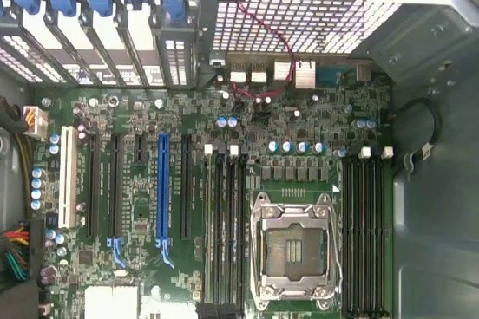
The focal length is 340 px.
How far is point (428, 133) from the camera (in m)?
0.26
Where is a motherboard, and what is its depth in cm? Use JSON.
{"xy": [180, 200], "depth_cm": 30.1}
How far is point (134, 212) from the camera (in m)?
0.30
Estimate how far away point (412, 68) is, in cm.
23.9
